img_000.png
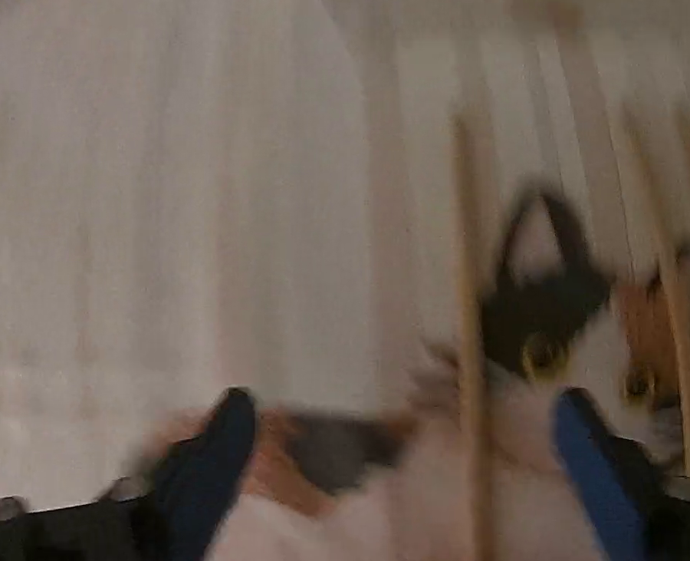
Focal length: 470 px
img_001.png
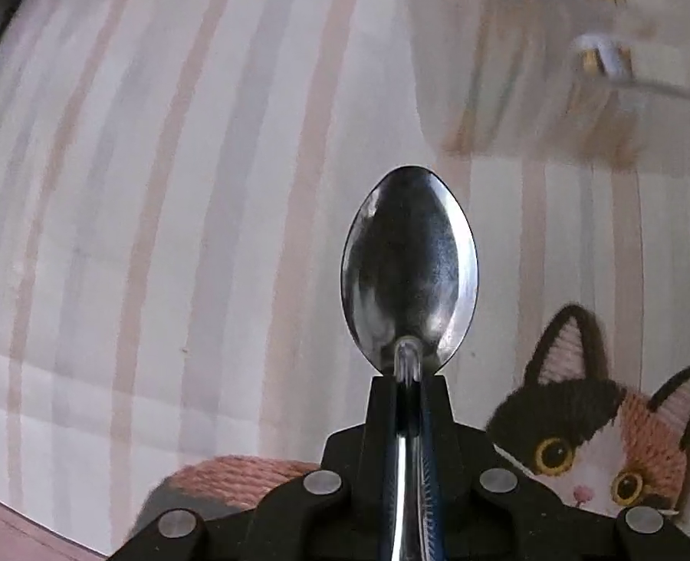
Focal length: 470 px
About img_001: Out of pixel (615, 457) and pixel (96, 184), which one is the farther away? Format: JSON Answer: {"value": "pixel (96, 184)"}
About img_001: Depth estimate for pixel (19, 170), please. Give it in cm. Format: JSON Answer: {"value_cm": 23.8}
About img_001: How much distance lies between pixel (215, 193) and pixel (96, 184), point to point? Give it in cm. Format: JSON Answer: {"value_cm": 7.5}
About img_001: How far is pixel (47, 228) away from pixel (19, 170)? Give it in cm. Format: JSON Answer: {"value_cm": 5.5}
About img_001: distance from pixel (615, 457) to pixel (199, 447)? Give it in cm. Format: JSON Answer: {"value_cm": 18.0}
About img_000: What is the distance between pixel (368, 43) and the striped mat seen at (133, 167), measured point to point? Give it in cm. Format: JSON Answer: {"value_cm": 11.4}
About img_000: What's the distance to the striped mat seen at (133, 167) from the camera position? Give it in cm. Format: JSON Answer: {"value_cm": 18.8}
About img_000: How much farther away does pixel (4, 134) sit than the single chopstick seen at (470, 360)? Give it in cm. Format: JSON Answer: {"value_cm": 5.5}
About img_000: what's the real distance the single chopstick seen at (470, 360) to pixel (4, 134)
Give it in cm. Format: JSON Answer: {"value_cm": 27.2}
